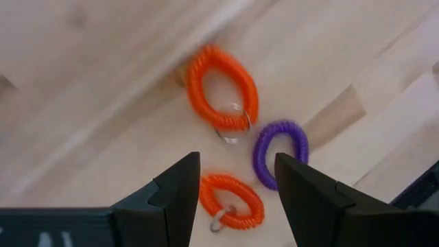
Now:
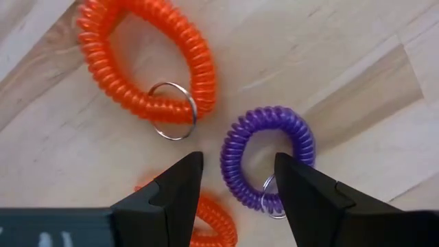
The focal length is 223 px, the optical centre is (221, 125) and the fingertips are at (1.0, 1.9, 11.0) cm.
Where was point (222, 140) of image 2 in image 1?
[253, 143]
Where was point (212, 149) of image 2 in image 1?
[248, 149]
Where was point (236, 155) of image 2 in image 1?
[262, 153]
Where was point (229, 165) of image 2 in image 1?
[257, 159]
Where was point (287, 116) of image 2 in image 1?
[292, 127]
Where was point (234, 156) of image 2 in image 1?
[260, 154]
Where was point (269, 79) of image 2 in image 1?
[284, 105]
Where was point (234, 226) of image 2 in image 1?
[263, 205]
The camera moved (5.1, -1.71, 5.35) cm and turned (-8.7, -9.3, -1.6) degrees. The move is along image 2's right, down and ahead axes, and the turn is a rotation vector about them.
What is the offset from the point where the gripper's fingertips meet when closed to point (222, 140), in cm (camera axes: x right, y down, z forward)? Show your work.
Same point in image 1: (253, 143)
Lens distortion: small
Without the rotation = (253, 143) rotated by (8.7, 9.3, 1.6) degrees = (291, 110)
Shift in x = 291 - 222 = 69 px
Pixels from centre = 291 - 221 = 70 px
Depth = (focal length * move right - pixels from centre * move ahead) / shift = (223 * 5.1 - 70 * 5.35) / 69 = (1137.3 - 374.5) / 69 = 762.8 / 69 = 11.1 cm
Right of the camera = (x - centre x) * depth / focal length = (222 - 221) * 11.1 / 223 = 0.0 cm
Down from the camera = (y - centre y) * depth / focal length = (140 - 125) * 11.1 / 223 = 0.7 cm
Offset = (right, down, depth) - fingertips = (0.0, 0.7, 11.1) - (1.0, 1.9, 11.0) = (-1.0, -1.2, 0.1) cm
Between the fingers? maybe
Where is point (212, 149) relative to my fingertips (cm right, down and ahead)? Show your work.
Same point in image 1: (248, 149)
Lens distortion: small
Without the rotation = (248, 149) rotated by (8.7, 9.3, 1.6) degrees = (285, 116)
Shift in x = 285 - 212 = 73 px
Pixels from centre = 285 - 221 = 64 px
Depth = (focal length * move right - pixels from centre * move ahead) / shift = (223 * 5.1 - 64 * 5.35) / 73 = (1137.3 - 342.4) / 73 = 794.9 / 73 = 10.9 cm
Right of the camera = (x - centre x) * depth / focal length = (212 - 221) * 10.9 / 223 = -0.4 cm
Down from the camera = (y - centre y) * depth / focal length = (149 - 125) * 10.9 / 223 = 1.2 cm
Offset = (right, down, depth) - fingertips = (-0.4, 1.2, 10.9) - (1.0, 1.9, 11.0) = (-1.4, -0.7, -0.1) cm
Between the fingers? yes
